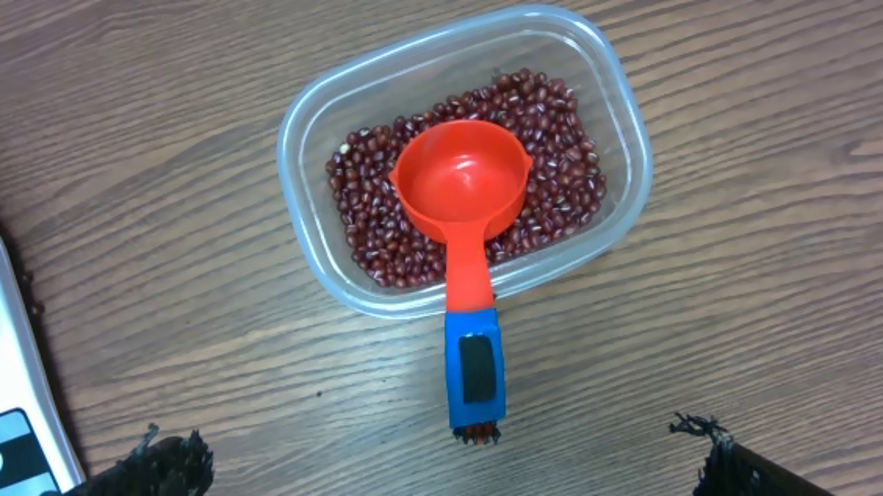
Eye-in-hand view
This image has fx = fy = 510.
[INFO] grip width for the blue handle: 22mm.
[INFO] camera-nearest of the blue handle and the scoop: The blue handle.
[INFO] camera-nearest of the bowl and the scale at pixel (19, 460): The bowl.
